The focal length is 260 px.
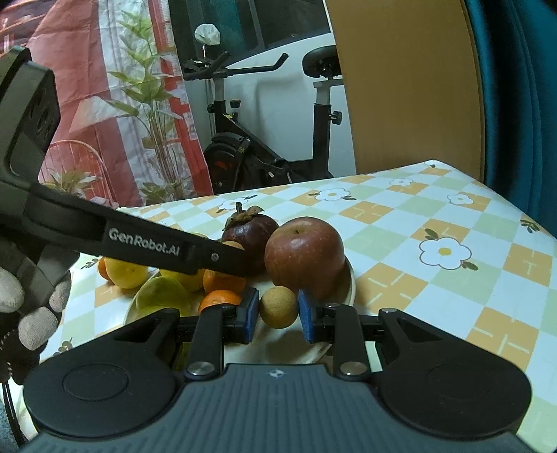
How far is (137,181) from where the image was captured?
1012 mm

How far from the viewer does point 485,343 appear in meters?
0.119

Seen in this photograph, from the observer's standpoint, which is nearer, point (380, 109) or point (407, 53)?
point (407, 53)

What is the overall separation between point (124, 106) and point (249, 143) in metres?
0.611

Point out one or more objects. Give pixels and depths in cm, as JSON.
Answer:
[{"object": "green-yellow mango", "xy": [161, 298], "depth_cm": 18.6}, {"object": "shallow cream plate", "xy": [350, 282], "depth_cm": 18.3}]

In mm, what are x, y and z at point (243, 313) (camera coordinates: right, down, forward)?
(-13, 33, 98)

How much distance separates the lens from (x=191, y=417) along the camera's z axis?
39mm

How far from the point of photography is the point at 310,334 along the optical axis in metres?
0.094

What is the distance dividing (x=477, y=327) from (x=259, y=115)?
1495 mm

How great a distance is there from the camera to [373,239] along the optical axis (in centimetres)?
26.8

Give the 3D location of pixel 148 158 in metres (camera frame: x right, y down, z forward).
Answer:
(-0.567, -0.314, 1.033)

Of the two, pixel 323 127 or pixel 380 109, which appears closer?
pixel 380 109

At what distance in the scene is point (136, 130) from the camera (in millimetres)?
957

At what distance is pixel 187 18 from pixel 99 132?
4.145 ft

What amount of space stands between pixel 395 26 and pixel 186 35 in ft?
5.432

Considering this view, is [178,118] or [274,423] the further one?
[178,118]

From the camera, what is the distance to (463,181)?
0.352 m

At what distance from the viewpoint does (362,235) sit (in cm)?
28.1
